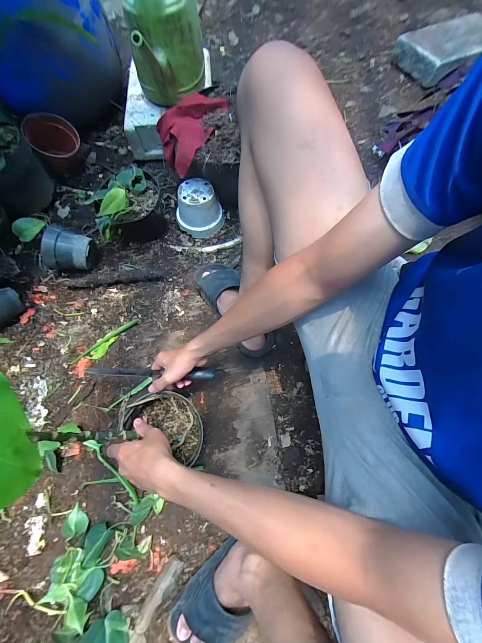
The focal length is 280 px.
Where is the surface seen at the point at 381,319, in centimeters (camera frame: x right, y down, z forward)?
(19.3, -0.3, 38.0)

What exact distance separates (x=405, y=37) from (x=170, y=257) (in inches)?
46.21

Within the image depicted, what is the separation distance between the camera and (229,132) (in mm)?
652

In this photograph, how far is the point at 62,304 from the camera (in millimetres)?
740

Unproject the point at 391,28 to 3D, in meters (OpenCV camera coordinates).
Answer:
(0.644, -1.258, 1.182)

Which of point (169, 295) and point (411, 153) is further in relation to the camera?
point (169, 295)

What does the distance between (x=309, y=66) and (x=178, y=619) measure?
883 millimetres

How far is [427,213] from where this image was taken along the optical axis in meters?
0.24

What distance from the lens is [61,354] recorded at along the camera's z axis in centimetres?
67.5

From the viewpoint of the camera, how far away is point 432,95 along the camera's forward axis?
811 millimetres

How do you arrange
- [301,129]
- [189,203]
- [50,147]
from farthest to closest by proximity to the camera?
[50,147], [189,203], [301,129]

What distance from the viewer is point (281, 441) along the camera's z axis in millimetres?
619

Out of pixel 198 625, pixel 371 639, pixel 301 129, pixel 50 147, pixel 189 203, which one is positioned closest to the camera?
pixel 371 639

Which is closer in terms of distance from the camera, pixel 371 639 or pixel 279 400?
pixel 371 639

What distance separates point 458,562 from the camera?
19.0 cm

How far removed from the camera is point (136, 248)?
812 mm

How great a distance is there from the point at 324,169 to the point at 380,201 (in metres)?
0.12

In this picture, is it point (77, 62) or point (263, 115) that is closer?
point (263, 115)

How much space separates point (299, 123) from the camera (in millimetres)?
344

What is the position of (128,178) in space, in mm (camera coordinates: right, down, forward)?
(-294, -374, 720)

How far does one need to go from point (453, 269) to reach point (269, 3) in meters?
1.74

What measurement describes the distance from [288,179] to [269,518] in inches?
16.17

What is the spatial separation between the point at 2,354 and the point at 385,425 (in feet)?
2.75
